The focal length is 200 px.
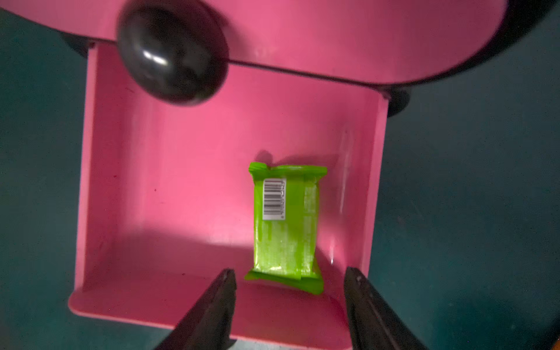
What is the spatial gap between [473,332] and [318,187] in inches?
6.37

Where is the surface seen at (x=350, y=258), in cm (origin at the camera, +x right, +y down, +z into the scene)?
(4.3, 5.3, 12.8)

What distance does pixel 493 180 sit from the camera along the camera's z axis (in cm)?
15.3

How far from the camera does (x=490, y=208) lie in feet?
0.501

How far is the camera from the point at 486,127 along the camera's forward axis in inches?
6.10

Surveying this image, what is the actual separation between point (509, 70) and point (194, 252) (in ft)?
0.922

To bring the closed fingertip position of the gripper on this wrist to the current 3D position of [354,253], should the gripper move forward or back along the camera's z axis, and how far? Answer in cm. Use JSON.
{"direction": "forward", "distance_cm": 2.7}

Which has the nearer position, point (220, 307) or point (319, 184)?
point (220, 307)

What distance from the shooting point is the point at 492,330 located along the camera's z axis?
0.491 feet

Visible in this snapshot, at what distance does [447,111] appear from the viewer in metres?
0.156

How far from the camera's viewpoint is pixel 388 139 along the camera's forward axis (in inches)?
6.14

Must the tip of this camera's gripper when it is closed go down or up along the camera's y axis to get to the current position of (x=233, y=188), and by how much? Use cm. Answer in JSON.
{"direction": "up", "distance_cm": 3.9}

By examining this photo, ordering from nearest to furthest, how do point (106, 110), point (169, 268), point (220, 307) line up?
point (220, 307)
point (106, 110)
point (169, 268)

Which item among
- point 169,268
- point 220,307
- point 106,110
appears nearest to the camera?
point 220,307

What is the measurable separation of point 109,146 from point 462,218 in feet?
0.852

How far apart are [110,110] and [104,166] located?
0.112 feet

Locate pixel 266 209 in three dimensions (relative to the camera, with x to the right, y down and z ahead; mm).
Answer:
(-12, 24, 131)

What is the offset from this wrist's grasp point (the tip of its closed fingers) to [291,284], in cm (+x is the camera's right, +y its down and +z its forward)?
(0.4, 2.0, 3.6)

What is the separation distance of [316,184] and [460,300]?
0.471ft

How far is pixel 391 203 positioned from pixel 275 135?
0.103 meters

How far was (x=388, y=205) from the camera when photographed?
0.506 feet

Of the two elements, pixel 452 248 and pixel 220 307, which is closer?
pixel 220 307

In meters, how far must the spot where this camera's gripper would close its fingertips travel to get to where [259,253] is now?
0.041

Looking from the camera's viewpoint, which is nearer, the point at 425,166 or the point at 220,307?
the point at 220,307

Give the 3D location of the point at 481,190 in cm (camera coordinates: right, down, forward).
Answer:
(15.5, 1.5, 15.3)

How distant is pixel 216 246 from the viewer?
148 millimetres

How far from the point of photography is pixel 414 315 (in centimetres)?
15.1
